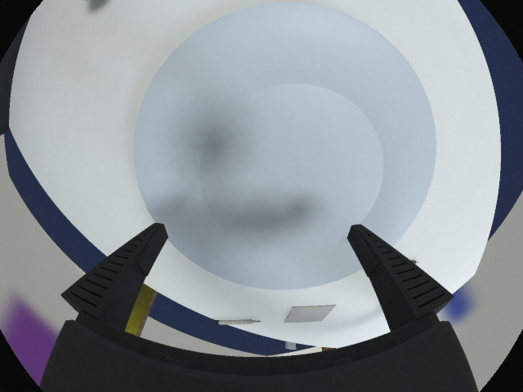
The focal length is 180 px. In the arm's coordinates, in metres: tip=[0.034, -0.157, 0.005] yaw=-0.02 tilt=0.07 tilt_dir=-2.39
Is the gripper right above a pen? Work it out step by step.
Pen: pixel (235, 322)
Going straight down, the gripper lands at: (262, 176)
Error right in the picture ≈ -0.045 m
Error up in the picture ≈ -0.299 m
Picture right, in the arm's axes = (cos(yaw), sin(yaw)) = (cos(-0.02), sin(-0.02)) = (1.000, -0.020)
Picture up, in the arm's axes = (-sin(yaw), cos(yaw)) = (0.020, 1.000)
Move = error right * picture right + error up * picture up = -0.045 * (1.000, -0.020) + (-0.299) * (0.020, 1.000) = (-0.051, -0.298) m
Goal = tip + move = (0.034, -0.157) + (-0.051, -0.298) = (-0.017, -0.455) m
Length of the move = sqrt((-0.051)^2 + (-0.298)^2) = 0.302 m
Lined up (within 0.02 m)? 0.302 >= 0.02, so no
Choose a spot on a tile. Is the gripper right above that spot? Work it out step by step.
Tile: pixel (309, 313)
Going straight down, the gripper lands at: (262, 176)
Error right in the picture ≈ 0.088 m
Error up in the picture ≈ -0.258 m
Picture right, in the arm's axes = (cos(yaw), sin(yaw)) = (cos(-0.02), sin(-0.02)) = (1.000, -0.020)
Picture up, in the arm's axes = (-sin(yaw), cos(yaw)) = (0.020, 1.000)
Move = error right * picture right + error up * picture up = 0.088 * (1.000, -0.020) + (-0.258) * (0.020, 1.000) = (0.083, -0.260) m
Goal = tip + move = (0.034, -0.157) + (0.083, -0.260) = (0.117, -0.417) m
Length of the move = sqrt(0.083^2 + (-0.260)^2) = 0.273 m
Lined up (within 0.02 m)? 0.273 >= 0.02, so no
